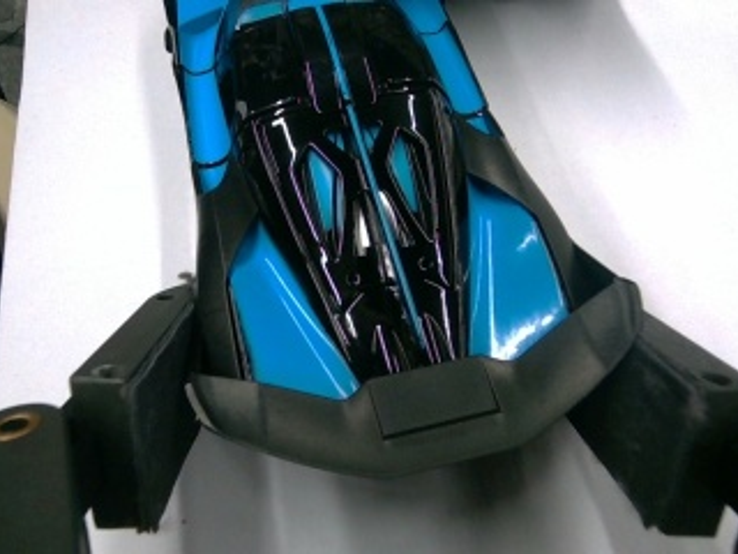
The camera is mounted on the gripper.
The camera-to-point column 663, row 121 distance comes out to 138mm.
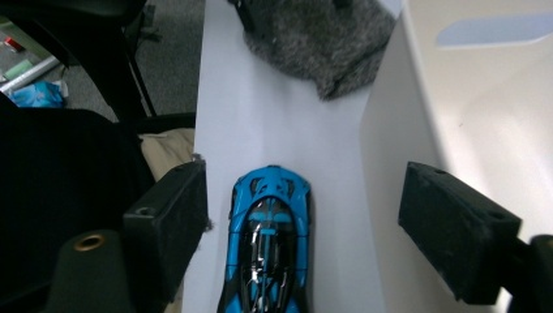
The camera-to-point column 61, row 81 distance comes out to 1220mm.
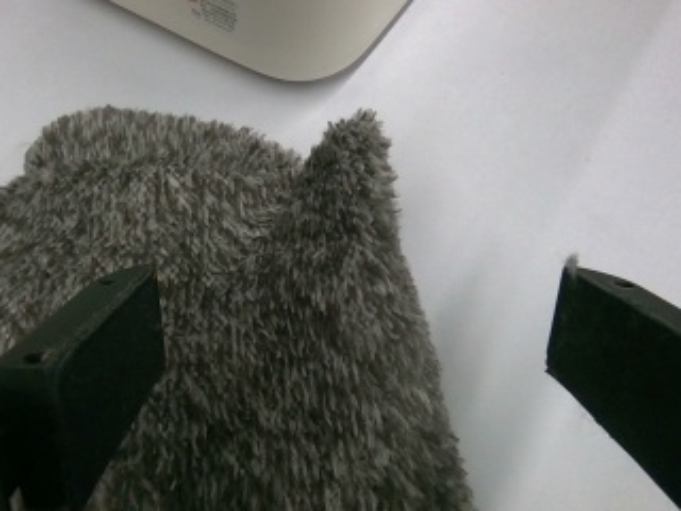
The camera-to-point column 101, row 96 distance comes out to 183mm.
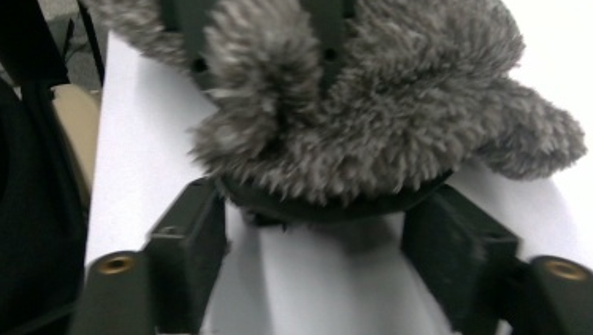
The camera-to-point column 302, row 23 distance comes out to 66mm.
